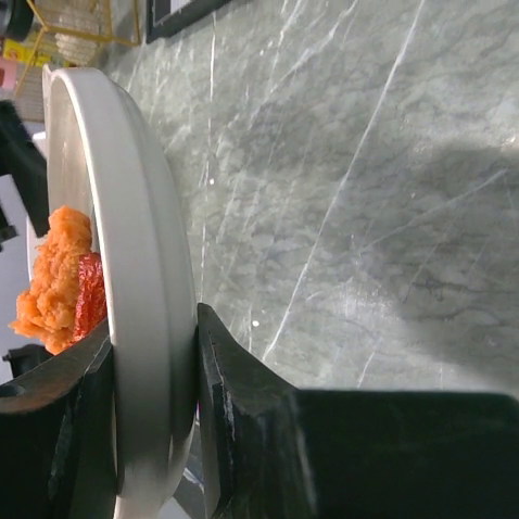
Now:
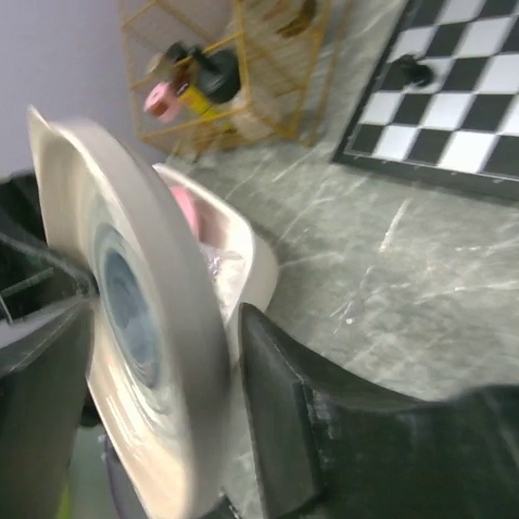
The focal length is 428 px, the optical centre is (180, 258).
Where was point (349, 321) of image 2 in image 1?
[211, 182]
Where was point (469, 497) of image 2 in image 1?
on the gripper
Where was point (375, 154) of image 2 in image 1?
[172, 10]
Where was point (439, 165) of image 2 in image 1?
out of view
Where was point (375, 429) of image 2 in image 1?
on the gripper
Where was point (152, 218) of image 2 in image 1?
moved
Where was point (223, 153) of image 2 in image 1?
hidden
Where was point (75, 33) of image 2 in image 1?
out of view
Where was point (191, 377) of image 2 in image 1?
moved
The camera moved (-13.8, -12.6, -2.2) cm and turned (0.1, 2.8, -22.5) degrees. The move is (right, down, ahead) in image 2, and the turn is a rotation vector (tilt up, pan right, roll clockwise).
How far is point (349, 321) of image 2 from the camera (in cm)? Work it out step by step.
Same point in image 1: (211, 182)
Lens distortion: small
With the camera's turn undone = (211, 182) rotated by (-0.1, -2.8, 22.5) degrees = (217, 197)
Shift in x = 217 - 349 = -132 px
Pixels from centre = 217 - 180 = 37 px
Depth = (focal length · move right - pixels from centre · move ahead) / shift = (428 · (-13.8) - 37 · (-2.2)) / (-132) = (-5906.4 - (-81.4)) / (-132) = -5825 / (-132) = 44.1 cm
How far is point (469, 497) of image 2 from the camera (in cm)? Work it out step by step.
Same point in image 1: it moves with the camera, so can't triangulate
Estimated depth ≈ 3.5 cm
